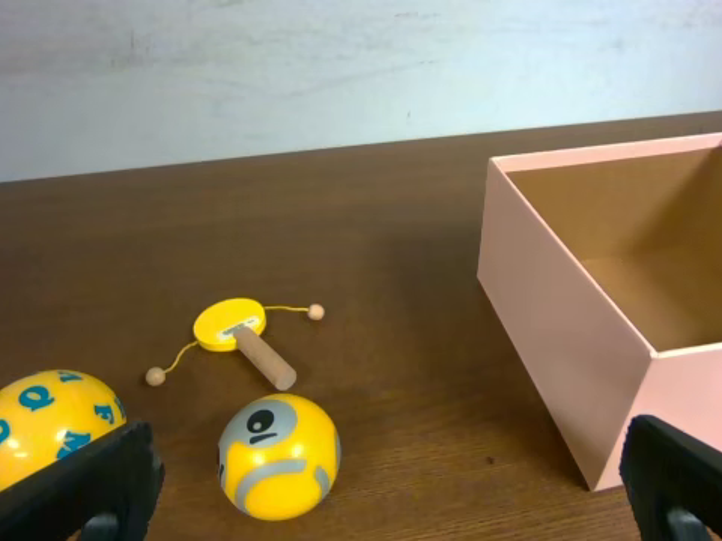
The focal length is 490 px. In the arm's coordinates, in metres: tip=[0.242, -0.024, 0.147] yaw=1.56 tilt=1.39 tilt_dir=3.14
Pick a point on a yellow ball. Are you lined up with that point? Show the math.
Yellow ball: at (54, 411)
Where the gripper would land if it went straight down: below the image
Error right in the image ≈ -0.160 m
Error up in the image ≈ 0.084 m
Image right, in the arm's axes = (cos(yaw), sin(yaw)) = (cos(1.56), sin(1.56)) = (0.011, 1.000)
Image up, in the arm's axes = (-sin(yaw), cos(yaw)) = (-1.000, 0.011)
Move = error right × image right + error up × image up = -0.160 × (0.011, 1.000) + 0.084 × (-1.000, 0.011) = (-0.086, -0.159) m
Goal = tip + move = (0.242, -0.024) + (-0.086, -0.159) = (0.156, -0.183) m
Length of the move = √((-0.086)² + (-0.159)²) = 0.181 m
Lined up (within 0.02 m)? 0.181 ≥ 0.02, so no
